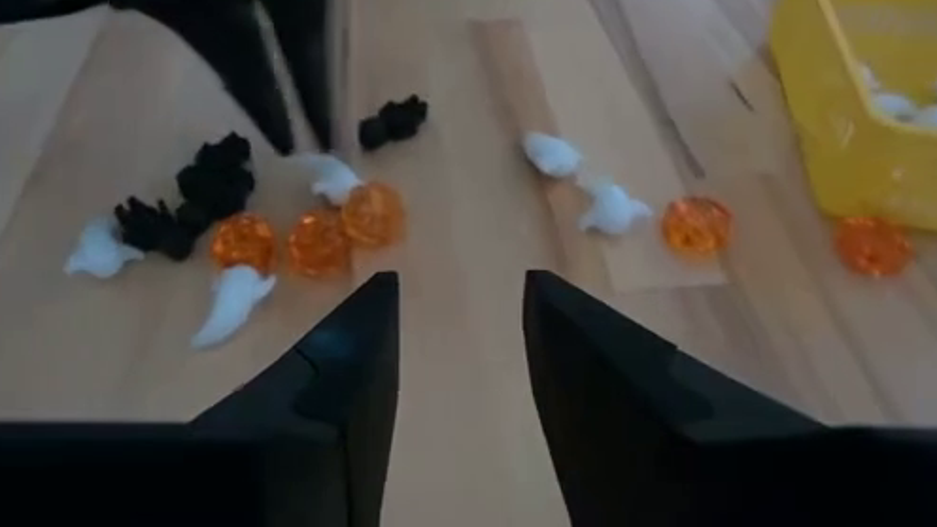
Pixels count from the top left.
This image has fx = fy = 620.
(1) Would the gripper have to move left to line up with the orange trinket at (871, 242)?
[A] No [B] Yes
Solution: A
(2) Assume the white ghost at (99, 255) stays where it is. Does the gripper need to move right to align with it?
[A] Yes [B] No
Solution: B
(3) Does the gripper overshoot the white ghost with its fingertips when it advances 20 centimeters in its pointing direction?
[A] No [B] Yes
Solution: B
